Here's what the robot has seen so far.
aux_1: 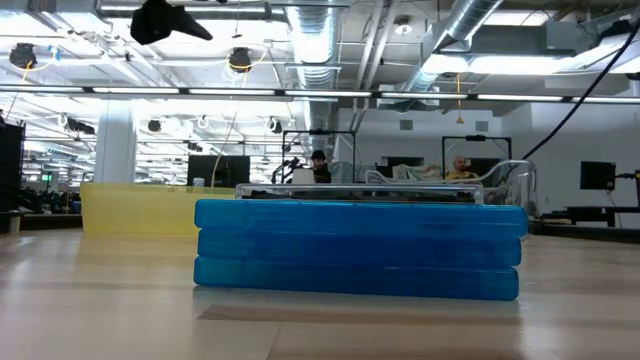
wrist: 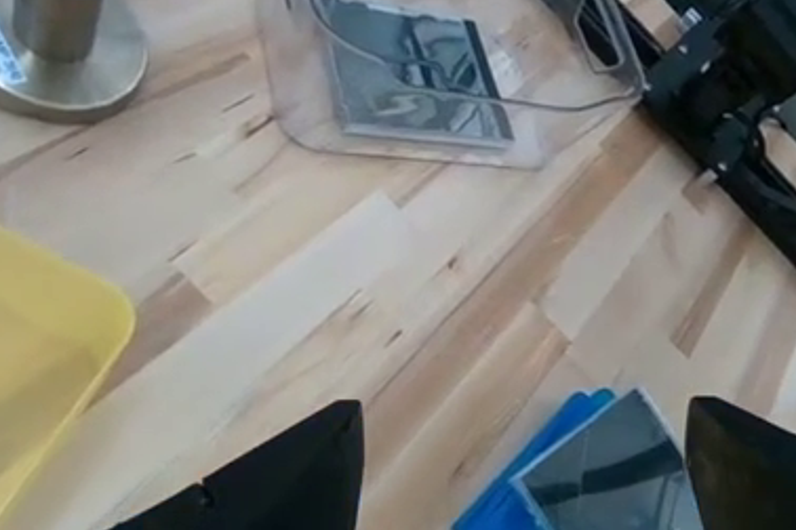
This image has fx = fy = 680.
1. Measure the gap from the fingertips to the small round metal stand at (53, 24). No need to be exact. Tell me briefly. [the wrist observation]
Around 37 cm, I'd say.
